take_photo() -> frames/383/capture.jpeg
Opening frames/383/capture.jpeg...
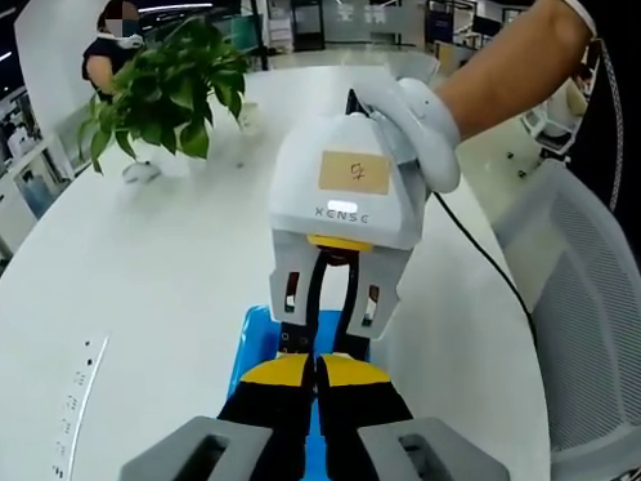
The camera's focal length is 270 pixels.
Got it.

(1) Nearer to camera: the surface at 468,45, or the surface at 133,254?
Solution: surface at 133,254
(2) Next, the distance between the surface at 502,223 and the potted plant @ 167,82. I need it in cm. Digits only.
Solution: 61.0
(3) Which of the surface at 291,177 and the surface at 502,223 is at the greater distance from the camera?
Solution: surface at 502,223
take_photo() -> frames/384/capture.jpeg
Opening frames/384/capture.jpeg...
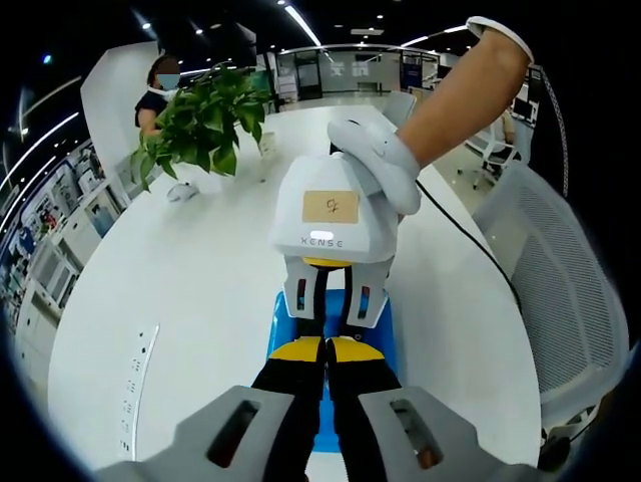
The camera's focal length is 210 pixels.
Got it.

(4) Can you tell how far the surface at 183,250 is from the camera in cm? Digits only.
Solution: 37.5
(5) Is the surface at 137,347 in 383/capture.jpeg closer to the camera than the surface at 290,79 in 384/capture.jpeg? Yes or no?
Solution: Yes
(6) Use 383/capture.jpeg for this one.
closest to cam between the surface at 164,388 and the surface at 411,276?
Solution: surface at 164,388
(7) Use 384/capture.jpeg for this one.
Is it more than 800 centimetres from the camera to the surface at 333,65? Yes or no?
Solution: No
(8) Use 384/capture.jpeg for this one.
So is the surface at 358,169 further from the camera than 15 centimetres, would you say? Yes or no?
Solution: No
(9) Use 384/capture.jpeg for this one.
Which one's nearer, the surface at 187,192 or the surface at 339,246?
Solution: surface at 339,246
